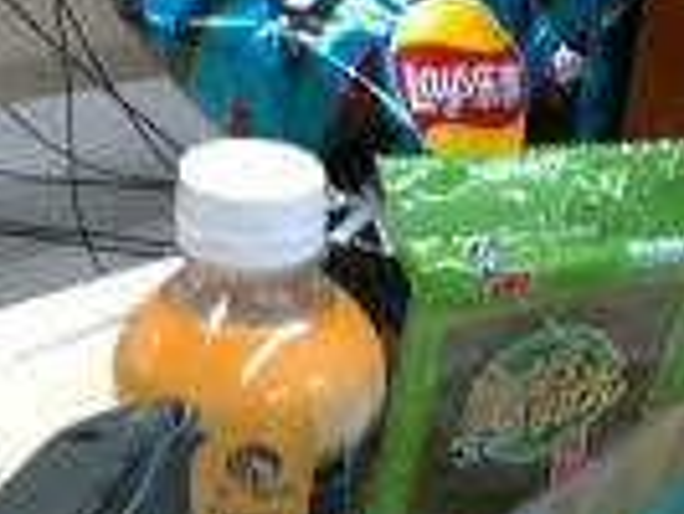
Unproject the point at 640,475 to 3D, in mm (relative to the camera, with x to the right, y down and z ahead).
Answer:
(93, 68, 335)

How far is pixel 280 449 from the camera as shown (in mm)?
230

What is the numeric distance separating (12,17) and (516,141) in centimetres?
147.4

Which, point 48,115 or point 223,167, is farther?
point 48,115

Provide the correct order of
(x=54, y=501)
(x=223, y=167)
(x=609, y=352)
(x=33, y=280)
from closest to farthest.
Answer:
(x=54, y=501) → (x=223, y=167) → (x=609, y=352) → (x=33, y=280)

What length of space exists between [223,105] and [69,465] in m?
0.25

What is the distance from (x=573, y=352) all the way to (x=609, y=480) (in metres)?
0.04

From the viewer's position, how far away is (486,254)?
0.29 metres

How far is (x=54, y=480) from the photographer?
0.279ft

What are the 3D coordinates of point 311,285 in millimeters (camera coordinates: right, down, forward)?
(-6, 6, 236)

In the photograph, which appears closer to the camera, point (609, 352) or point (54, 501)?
point (54, 501)

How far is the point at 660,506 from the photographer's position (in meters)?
0.21

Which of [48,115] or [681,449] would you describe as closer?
[681,449]

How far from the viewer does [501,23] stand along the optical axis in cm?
35.5

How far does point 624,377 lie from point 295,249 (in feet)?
0.48

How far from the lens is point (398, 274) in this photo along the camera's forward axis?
0.34 meters

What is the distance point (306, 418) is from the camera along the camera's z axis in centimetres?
23.0

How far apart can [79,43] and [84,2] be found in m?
0.06

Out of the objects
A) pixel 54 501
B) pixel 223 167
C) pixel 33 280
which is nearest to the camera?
pixel 54 501

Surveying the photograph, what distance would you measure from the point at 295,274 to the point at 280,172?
0.82 inches

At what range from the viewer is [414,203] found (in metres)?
0.28

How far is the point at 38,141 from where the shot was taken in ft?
7.48

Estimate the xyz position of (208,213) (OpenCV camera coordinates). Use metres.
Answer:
(-0.025, -0.008, 0.226)
